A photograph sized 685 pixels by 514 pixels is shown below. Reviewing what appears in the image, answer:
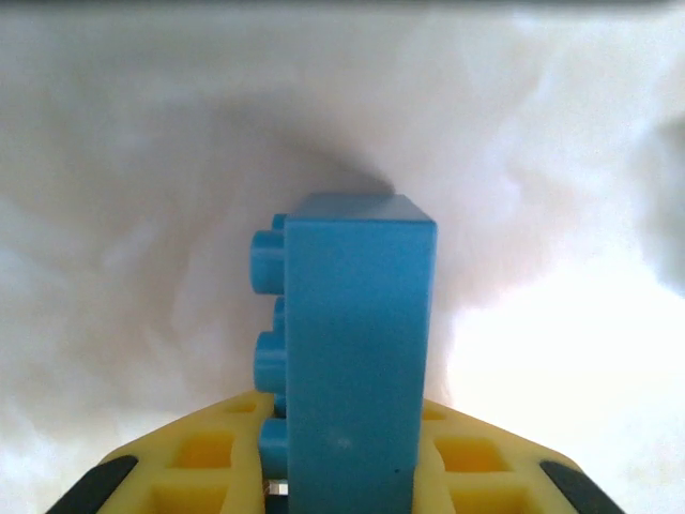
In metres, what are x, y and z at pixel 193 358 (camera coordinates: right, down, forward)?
(-0.032, 0.022, 0.095)

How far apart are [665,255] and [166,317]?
107 mm

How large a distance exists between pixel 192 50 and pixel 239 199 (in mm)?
28

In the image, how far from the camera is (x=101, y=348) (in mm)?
95

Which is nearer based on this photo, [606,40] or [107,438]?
[606,40]

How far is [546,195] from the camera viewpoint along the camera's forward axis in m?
0.084

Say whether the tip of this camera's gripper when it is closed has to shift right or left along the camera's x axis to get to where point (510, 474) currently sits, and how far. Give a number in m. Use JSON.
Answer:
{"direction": "right", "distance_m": 0.024}

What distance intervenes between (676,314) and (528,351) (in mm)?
33

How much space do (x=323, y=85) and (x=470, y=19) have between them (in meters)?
0.029

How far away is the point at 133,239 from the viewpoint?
0.087m

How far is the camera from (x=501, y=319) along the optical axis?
92 millimetres

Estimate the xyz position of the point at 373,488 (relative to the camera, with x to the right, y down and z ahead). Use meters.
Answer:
(0.006, 0.035, 0.063)

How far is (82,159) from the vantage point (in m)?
0.083

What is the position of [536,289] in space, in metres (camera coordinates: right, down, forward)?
(0.043, 0.006, 0.090)

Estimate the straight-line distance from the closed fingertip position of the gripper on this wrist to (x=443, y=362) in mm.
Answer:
26

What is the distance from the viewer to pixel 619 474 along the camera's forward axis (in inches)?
4.08

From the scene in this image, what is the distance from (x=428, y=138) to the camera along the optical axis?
0.266 ft

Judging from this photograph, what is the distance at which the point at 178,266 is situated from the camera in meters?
0.089

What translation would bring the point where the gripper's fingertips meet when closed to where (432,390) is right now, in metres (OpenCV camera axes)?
(0.022, -0.004, 0.003)

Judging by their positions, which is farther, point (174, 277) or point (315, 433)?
point (174, 277)

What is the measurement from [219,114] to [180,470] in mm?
62

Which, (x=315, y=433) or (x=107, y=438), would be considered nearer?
(x=315, y=433)

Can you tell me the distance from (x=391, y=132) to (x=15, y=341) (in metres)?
0.094

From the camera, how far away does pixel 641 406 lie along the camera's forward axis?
98mm
